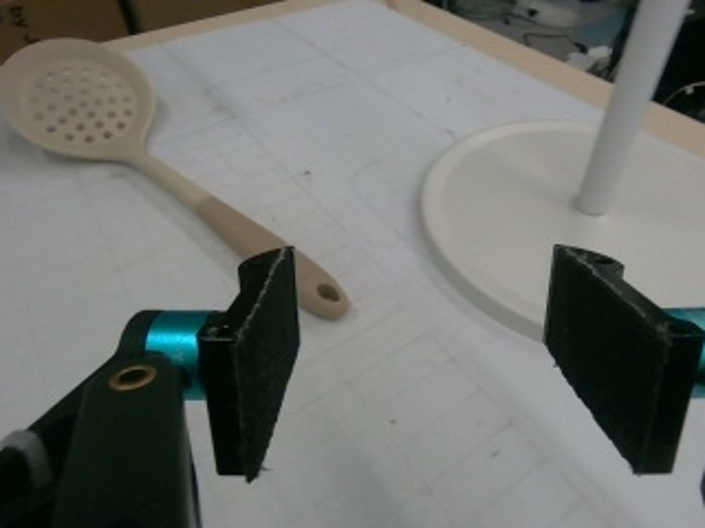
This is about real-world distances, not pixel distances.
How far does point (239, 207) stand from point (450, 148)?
0.152 metres

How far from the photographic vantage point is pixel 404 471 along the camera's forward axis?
18.9 centimetres

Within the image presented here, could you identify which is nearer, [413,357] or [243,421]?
[243,421]

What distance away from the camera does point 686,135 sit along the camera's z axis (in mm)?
378

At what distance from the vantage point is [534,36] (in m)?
2.419

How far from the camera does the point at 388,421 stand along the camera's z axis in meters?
0.205

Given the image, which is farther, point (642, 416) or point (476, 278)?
point (476, 278)

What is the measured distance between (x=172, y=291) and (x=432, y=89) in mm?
295

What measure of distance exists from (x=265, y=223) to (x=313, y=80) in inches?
8.23

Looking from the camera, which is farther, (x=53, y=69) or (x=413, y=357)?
(x=53, y=69)

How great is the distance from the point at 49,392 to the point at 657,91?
182.7 centimetres

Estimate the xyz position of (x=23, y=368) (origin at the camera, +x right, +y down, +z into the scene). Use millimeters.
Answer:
(-159, 50, 236)

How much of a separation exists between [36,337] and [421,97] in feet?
1.098

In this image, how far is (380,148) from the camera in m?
0.362

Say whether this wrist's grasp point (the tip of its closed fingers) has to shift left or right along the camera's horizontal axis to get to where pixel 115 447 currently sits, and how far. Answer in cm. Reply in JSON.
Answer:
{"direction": "left", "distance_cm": 3.9}

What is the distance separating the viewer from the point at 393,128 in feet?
1.257

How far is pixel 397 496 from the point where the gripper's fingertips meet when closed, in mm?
107

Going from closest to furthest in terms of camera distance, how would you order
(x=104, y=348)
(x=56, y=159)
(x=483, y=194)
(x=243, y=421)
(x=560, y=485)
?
1. (x=243, y=421)
2. (x=560, y=485)
3. (x=104, y=348)
4. (x=483, y=194)
5. (x=56, y=159)

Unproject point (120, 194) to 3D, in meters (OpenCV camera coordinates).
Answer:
(-0.159, -0.048, 0.333)

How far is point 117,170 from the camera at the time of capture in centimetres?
35.4

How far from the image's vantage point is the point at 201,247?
0.957 ft

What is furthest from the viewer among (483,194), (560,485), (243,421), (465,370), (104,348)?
(483,194)

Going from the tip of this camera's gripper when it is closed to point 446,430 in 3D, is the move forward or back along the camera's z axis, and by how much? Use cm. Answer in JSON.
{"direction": "forward", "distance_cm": 8.8}

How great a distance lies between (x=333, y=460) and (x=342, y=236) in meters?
0.138

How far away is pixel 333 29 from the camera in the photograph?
21.40 inches

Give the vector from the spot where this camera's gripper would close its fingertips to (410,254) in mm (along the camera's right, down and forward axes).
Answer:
(21, -14, 167)

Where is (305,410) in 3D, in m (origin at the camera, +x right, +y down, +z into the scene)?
(-0.021, 0.064, 0.211)
